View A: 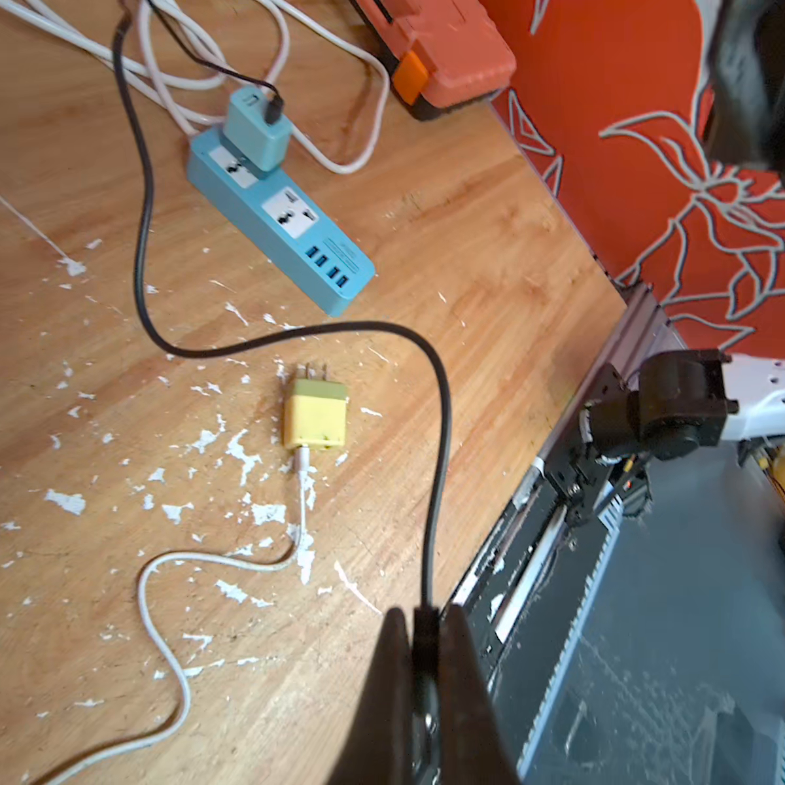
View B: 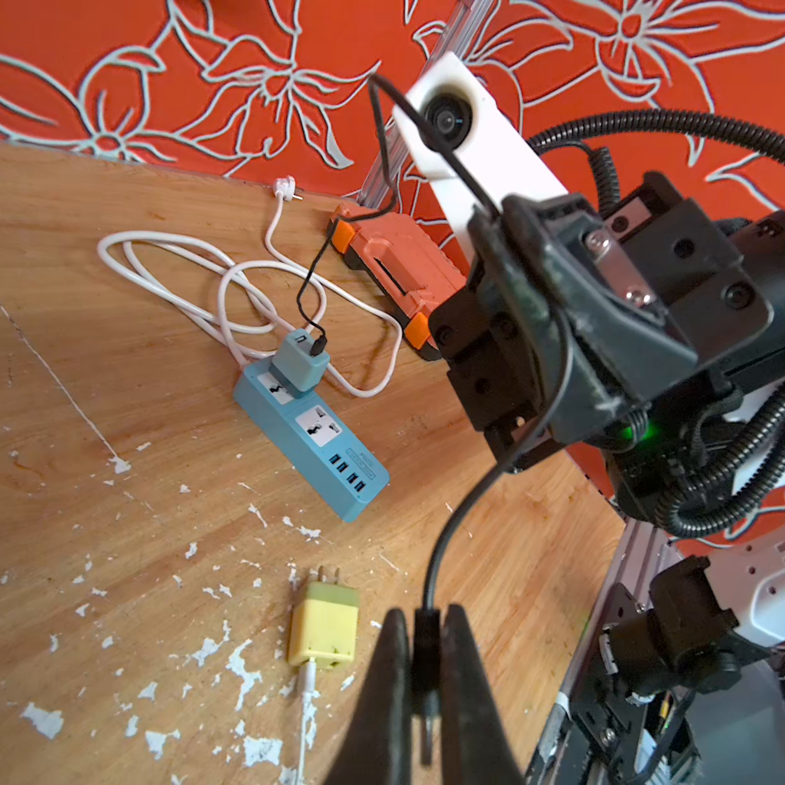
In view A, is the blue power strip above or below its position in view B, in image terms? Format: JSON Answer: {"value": "above"}
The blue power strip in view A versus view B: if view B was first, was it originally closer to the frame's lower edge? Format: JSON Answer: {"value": "yes"}
